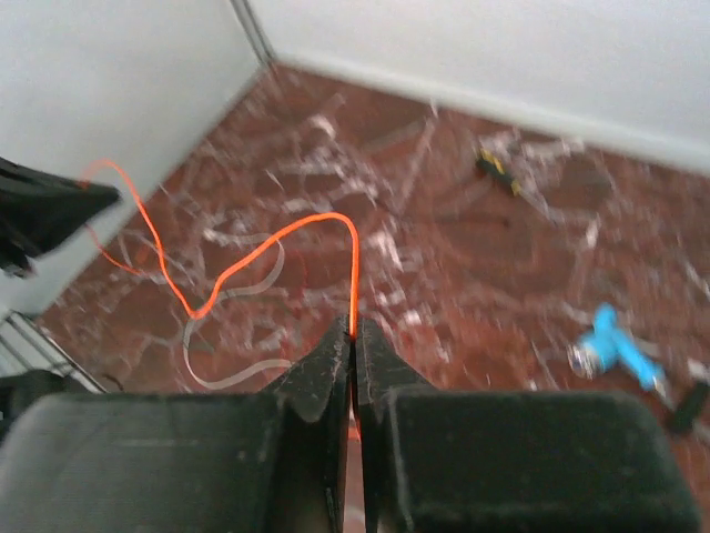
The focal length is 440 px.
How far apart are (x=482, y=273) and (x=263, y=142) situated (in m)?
0.485

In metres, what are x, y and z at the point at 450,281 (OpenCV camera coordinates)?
(0.129, 0.016, 0.605)

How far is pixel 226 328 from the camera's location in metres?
0.653

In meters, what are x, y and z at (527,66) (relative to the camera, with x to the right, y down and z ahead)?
(0.253, -0.304, 0.645)

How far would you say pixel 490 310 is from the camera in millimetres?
573

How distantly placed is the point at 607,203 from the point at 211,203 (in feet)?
2.099

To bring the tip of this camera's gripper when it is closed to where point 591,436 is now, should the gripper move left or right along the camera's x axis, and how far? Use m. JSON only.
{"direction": "right", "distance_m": 0.023}

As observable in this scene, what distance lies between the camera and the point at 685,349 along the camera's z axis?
0.498m

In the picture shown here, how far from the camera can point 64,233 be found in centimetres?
37.3

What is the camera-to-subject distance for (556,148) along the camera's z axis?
66.9 cm

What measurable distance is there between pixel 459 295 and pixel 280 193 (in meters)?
0.360

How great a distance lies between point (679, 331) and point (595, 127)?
0.327 meters

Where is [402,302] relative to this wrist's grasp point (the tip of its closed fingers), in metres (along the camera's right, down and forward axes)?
(0.067, 0.028, 0.458)

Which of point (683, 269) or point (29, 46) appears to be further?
point (29, 46)

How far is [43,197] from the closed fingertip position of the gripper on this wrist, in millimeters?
316

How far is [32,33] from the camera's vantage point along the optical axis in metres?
0.642

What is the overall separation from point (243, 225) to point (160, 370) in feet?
0.863

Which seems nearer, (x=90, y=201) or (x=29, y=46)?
(x=90, y=201)

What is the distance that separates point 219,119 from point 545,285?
0.703 metres

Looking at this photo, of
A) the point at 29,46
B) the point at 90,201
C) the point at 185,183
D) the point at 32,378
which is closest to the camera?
the point at 90,201

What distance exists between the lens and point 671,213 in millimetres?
578

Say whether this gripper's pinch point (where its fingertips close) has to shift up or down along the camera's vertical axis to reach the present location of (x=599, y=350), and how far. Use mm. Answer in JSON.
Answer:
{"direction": "down", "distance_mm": 73}

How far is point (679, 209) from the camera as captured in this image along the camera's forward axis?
57.8 cm

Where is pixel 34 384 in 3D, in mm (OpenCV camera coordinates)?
(-390, 139, 519)

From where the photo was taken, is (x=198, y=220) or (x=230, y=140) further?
(x=230, y=140)

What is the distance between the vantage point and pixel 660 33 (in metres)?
0.515

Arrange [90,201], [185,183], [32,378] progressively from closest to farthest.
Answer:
[90,201] → [32,378] → [185,183]
